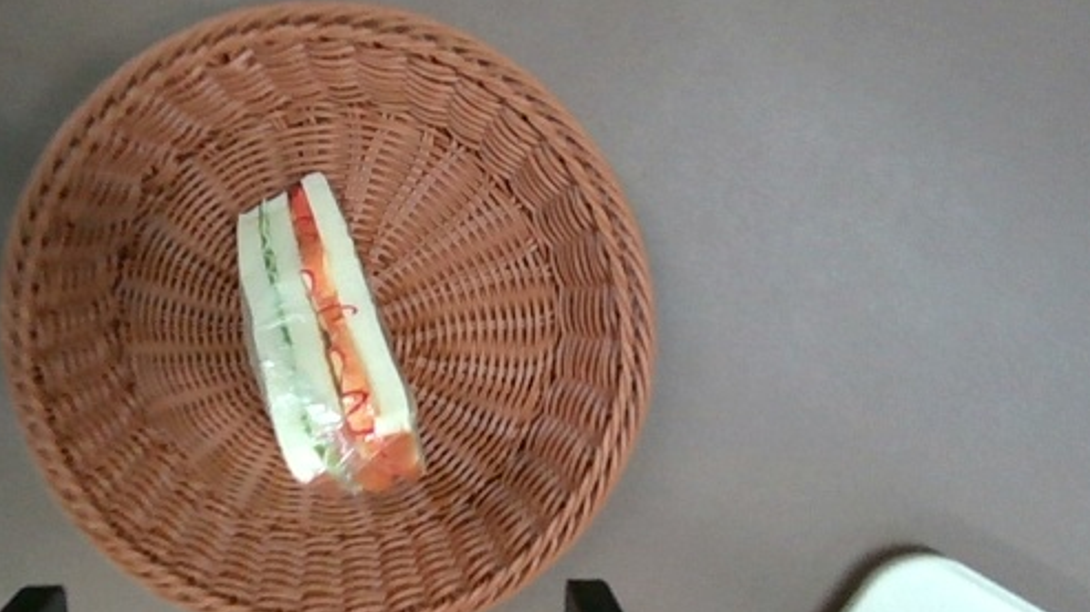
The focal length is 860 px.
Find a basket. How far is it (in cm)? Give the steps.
Location: (549, 217)
Edge pixels: (95, 92), (558, 554)
Span in the image = sqrt((558 - 95)**2 + (554 - 92)**2) = 654 px
Actual span ~ 28.9 cm
Distance = focal length * actual span / span in the image = 860 * 28.9 / 654 = 38.0 cm
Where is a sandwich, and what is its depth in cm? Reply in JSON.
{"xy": [323, 339], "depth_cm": 34.2}
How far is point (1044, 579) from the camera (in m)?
0.43
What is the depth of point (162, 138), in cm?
39.5
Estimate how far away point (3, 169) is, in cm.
43.1
